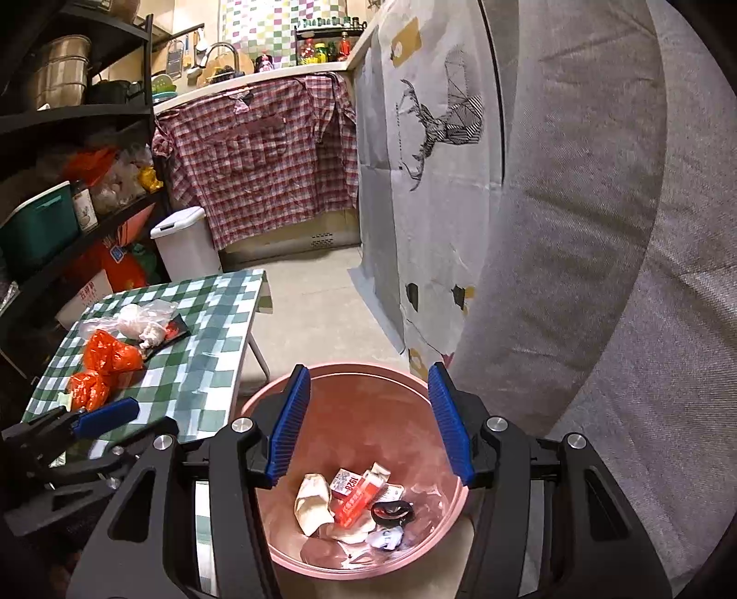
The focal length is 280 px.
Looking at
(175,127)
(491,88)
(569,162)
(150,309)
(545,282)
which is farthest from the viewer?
(175,127)

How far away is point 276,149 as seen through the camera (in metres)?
0.938

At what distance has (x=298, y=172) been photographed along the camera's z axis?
1.001m

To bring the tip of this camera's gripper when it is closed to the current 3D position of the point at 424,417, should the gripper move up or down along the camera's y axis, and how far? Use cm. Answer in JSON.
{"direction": "down", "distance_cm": 9.8}

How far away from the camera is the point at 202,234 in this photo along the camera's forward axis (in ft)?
3.026

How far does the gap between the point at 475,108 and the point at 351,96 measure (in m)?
0.856

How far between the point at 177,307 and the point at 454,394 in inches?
18.83

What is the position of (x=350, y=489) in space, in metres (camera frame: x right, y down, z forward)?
(-0.029, 0.317, 0.405)

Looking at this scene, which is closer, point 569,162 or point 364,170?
point 569,162

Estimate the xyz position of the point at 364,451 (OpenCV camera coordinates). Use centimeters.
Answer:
(-0.6, 24.2, 41.3)

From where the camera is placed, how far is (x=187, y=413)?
0.238m

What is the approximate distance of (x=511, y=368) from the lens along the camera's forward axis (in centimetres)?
21.2

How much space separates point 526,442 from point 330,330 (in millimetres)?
796

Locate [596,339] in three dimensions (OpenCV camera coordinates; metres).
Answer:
(0.163, 0.027, 0.153)

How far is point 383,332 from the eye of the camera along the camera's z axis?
813 millimetres

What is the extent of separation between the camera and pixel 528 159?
0.487ft

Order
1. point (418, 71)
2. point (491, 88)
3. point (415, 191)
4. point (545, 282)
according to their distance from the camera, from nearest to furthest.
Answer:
1. point (545, 282)
2. point (491, 88)
3. point (418, 71)
4. point (415, 191)

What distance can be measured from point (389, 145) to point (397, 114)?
0.079 meters

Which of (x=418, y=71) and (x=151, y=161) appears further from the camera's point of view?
(x=151, y=161)

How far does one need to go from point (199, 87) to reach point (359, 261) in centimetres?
141.2

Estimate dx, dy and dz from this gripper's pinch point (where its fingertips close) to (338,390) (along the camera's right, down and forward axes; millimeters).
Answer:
(-39, 78, 222)

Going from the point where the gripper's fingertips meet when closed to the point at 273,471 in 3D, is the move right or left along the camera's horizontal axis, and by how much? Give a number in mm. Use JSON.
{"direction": "left", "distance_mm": 26}

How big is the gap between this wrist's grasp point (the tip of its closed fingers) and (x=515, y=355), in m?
0.142

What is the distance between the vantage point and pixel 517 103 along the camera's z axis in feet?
0.464

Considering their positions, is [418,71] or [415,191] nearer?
[418,71]

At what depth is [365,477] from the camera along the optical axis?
385 mm

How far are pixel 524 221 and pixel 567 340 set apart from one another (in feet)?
0.303
